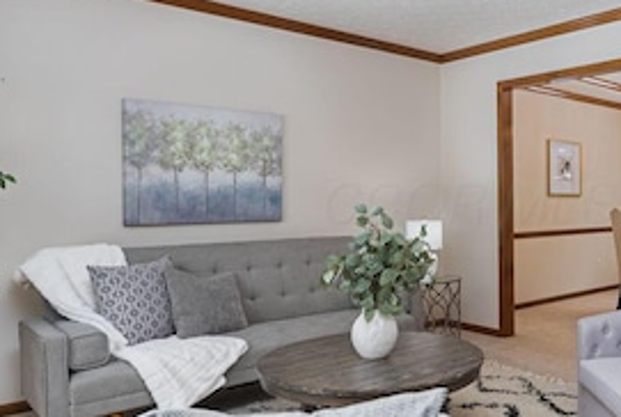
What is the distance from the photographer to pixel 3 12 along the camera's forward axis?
3.82 meters

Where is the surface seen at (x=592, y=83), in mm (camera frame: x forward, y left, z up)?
(6204, -3012, 1345)

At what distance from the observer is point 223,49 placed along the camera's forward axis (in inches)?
175

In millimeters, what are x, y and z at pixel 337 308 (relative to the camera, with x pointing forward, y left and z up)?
(4289, -220, -668)

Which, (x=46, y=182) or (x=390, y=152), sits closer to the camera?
(x=46, y=182)

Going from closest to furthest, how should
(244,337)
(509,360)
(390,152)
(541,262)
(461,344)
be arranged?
(461,344), (244,337), (509,360), (390,152), (541,262)

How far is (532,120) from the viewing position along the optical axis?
6.11m

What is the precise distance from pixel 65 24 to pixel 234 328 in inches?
76.9

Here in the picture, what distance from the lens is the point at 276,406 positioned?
11.9 ft

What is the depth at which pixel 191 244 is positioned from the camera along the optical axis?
13.9ft

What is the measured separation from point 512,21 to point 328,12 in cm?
132

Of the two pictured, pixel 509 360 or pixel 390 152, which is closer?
pixel 509 360

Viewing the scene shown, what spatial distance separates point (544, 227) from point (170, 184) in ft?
12.8

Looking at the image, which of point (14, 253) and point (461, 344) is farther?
point (14, 253)

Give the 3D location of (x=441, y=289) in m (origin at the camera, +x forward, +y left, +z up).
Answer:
(5.19, -1.12, -0.69)

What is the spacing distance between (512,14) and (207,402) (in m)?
3.16

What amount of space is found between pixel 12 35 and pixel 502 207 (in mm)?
3388

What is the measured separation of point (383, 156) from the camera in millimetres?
5122

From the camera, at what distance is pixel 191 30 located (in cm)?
433

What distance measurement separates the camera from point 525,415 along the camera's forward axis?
308 centimetres

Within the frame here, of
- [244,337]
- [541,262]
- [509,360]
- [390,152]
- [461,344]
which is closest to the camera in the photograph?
[461,344]

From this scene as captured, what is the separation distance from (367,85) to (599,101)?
10.9ft

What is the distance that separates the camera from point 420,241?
116 inches
